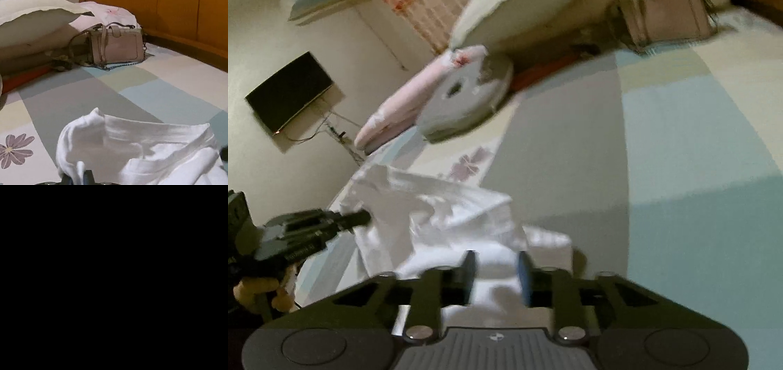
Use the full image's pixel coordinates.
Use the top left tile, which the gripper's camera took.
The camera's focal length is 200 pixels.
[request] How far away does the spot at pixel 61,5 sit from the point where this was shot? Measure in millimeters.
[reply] 610 mm
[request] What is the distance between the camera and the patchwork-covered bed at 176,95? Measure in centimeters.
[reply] 53.9 cm
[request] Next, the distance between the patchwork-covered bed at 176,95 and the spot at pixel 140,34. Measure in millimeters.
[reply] 330 mm
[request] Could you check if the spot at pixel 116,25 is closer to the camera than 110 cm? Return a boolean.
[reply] true
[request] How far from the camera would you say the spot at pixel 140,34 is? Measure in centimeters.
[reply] 76.4 cm
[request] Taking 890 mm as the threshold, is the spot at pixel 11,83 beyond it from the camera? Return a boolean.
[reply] false
